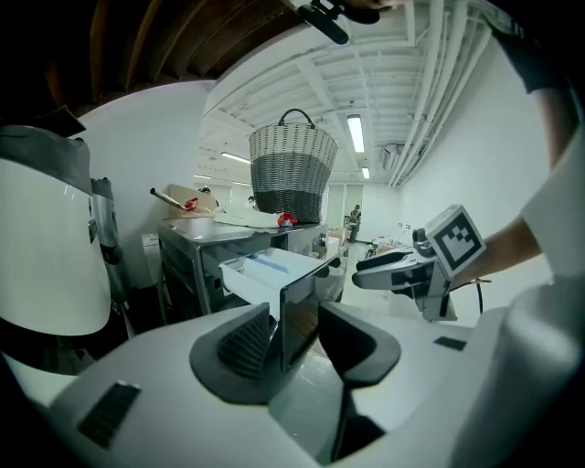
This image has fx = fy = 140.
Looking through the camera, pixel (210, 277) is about 0.20 m away.
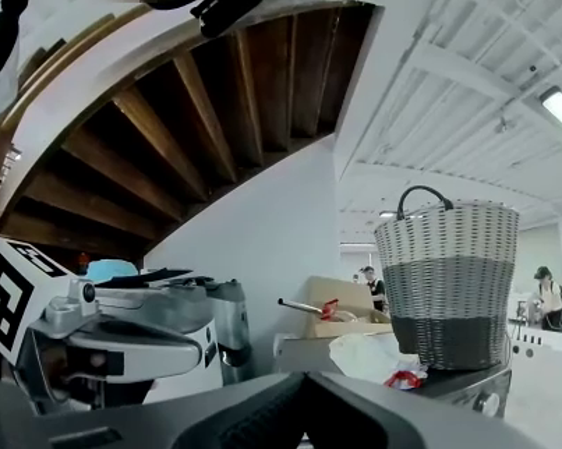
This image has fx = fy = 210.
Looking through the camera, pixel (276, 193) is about 1.90 m away.
